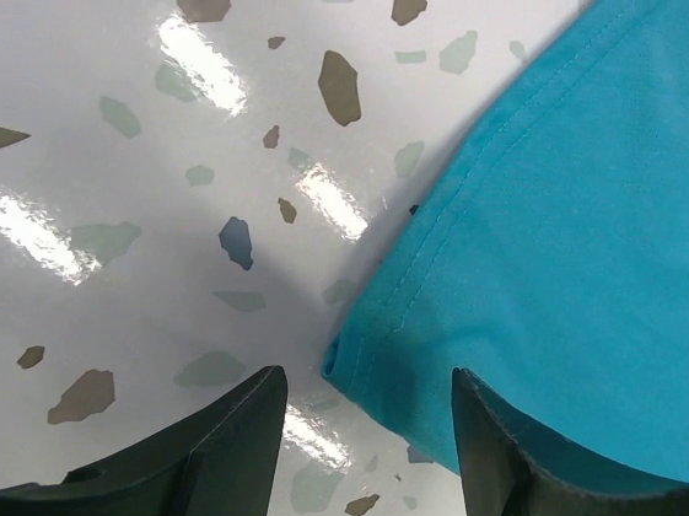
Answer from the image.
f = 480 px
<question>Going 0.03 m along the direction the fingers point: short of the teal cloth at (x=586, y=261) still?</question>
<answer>Yep</answer>
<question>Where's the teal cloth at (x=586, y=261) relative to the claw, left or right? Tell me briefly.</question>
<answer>To bring the tool in line with the teal cloth at (x=586, y=261), nudge it right.</answer>
